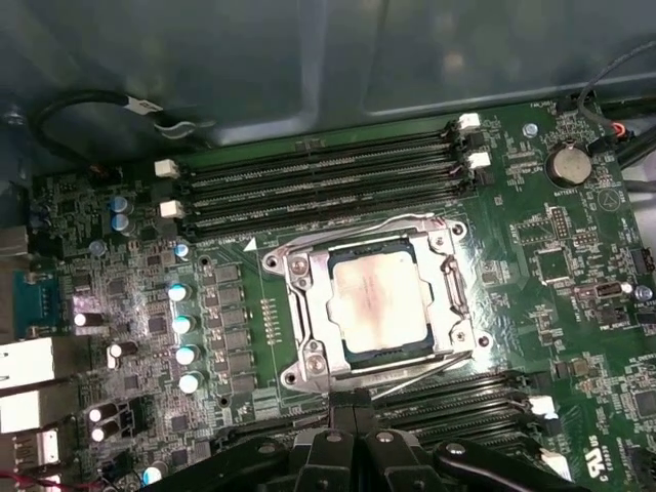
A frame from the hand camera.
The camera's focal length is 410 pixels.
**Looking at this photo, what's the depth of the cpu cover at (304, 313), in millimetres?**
190 millimetres

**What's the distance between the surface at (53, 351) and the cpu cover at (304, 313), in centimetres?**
10.4 centimetres

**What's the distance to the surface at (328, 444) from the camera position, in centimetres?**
10.4 centimetres

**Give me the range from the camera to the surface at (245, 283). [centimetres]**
19.6 centimetres

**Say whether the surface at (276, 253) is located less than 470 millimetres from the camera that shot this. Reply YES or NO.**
YES

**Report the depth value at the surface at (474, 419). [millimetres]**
187 millimetres

